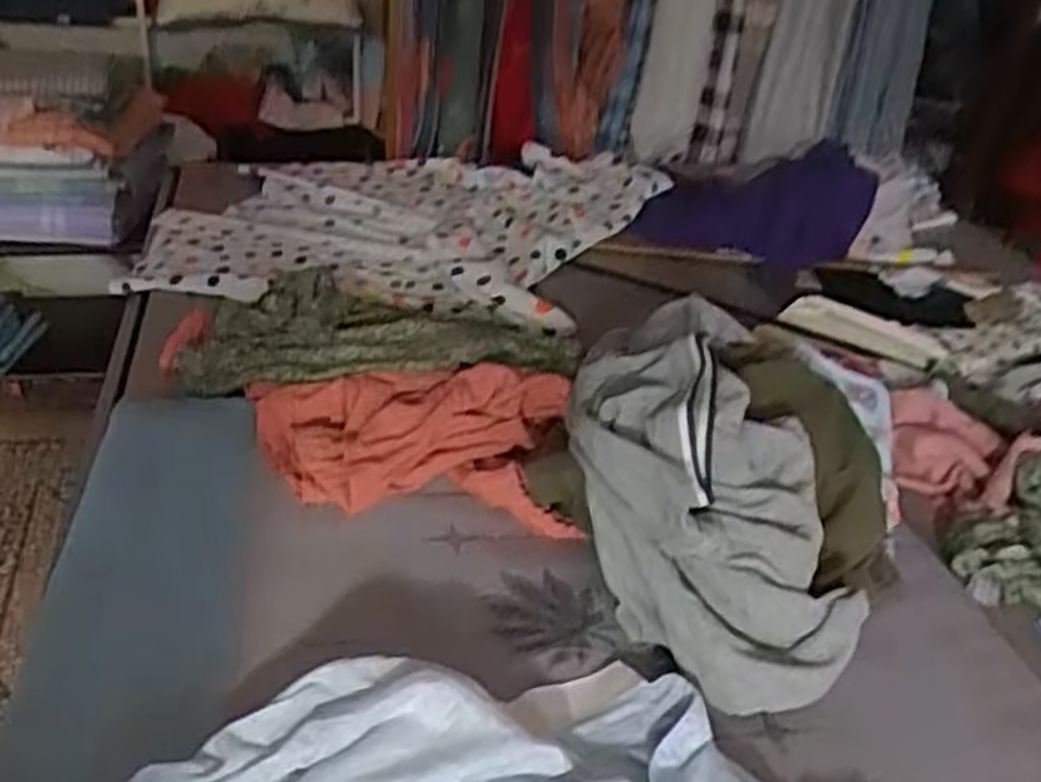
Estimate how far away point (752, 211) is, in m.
1.236
